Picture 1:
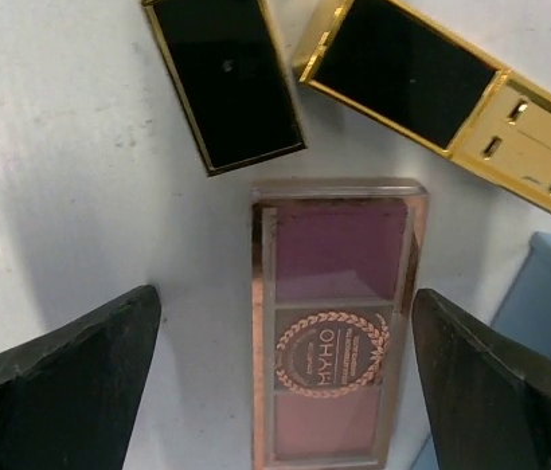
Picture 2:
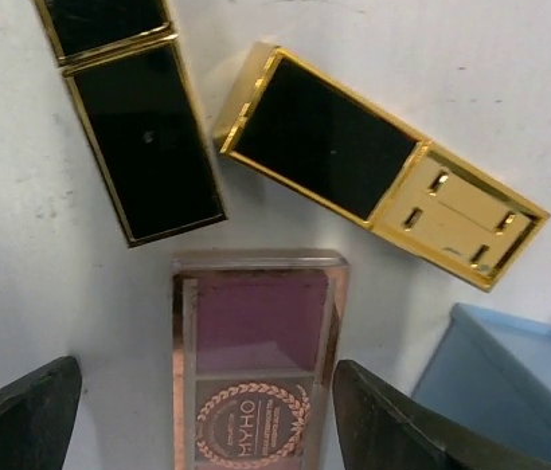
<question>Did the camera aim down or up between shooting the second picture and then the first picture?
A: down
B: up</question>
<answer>A</answer>
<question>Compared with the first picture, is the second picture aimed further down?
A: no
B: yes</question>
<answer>A</answer>
